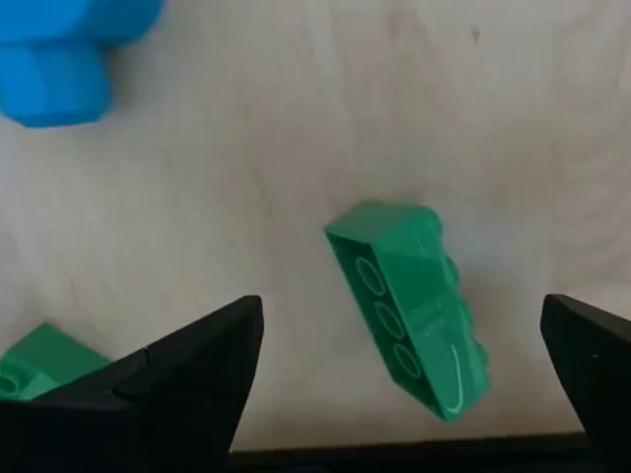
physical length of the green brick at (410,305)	7.0 cm
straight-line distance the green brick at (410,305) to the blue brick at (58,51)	11.0 cm
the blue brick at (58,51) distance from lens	10.3 cm
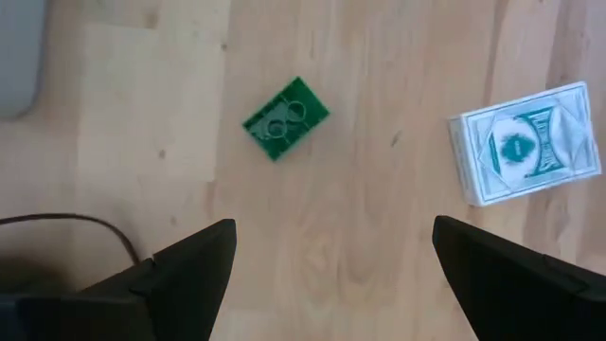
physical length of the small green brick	4.7 cm
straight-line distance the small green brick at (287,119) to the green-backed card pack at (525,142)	16.3 cm
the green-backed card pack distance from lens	20.7 cm
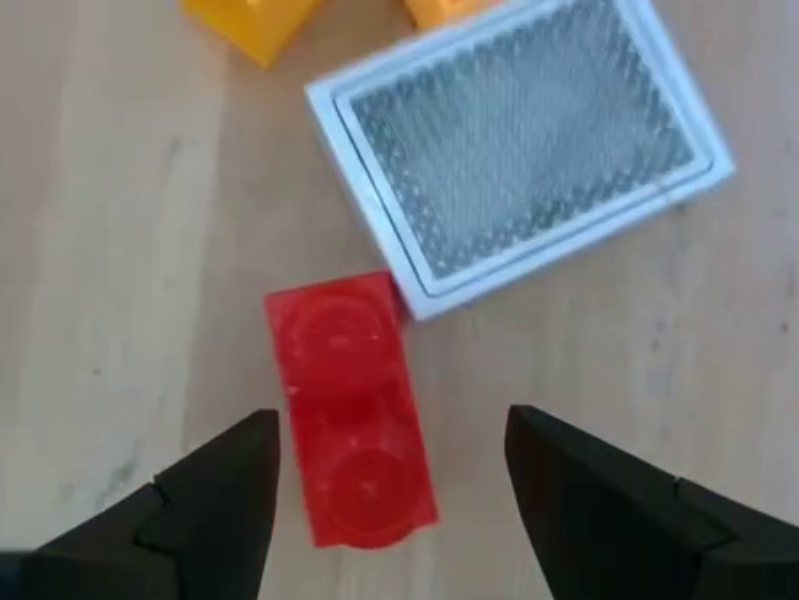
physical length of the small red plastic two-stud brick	5.9 cm
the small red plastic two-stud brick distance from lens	12.5 cm
